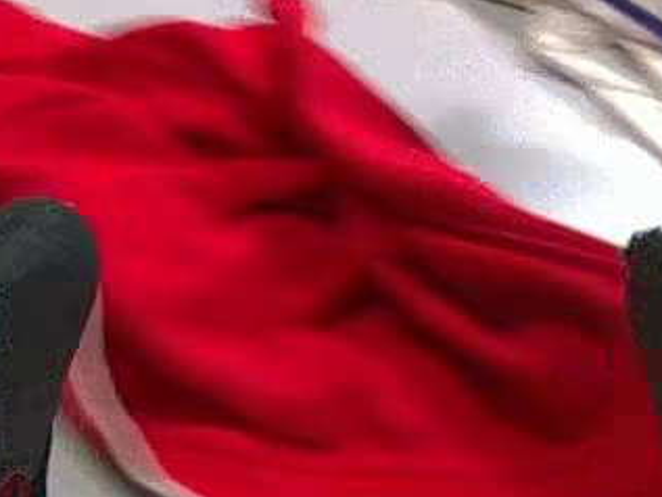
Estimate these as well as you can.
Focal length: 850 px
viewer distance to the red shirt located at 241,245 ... 29.1 cm
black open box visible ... false
